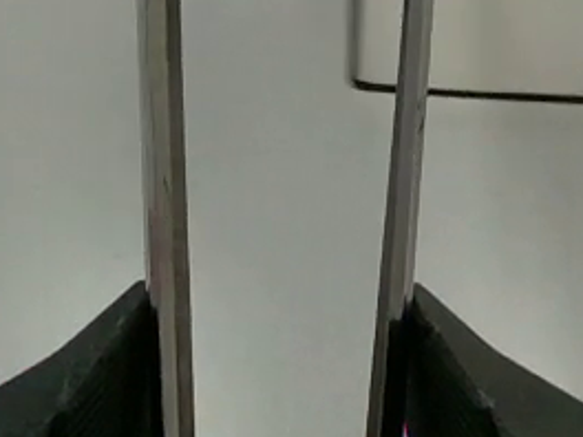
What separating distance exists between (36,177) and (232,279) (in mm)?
95

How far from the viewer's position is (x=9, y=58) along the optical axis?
0.365 m

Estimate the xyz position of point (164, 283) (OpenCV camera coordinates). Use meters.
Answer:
(-0.052, 0.026, 0.356)

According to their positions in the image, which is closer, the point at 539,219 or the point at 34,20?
the point at 539,219

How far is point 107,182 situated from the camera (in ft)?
1.181

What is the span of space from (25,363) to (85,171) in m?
0.085

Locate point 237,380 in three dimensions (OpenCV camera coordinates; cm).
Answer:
(-2.2, 6.5, 35.3)

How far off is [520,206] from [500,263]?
0.024 m

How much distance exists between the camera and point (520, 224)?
1.110 feet

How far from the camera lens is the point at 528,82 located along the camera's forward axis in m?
0.335

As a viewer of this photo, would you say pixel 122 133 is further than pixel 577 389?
Yes

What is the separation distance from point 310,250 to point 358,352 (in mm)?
45

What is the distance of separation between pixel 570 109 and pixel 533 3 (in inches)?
1.73

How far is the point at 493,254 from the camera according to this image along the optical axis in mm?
340

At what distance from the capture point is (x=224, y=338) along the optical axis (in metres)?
0.354

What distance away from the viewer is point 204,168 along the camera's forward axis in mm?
354

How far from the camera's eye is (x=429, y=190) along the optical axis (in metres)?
0.343

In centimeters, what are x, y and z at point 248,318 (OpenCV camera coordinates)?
(-1.7, 4.0, 35.2)

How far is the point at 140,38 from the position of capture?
0.358 m

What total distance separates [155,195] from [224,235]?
0.033m
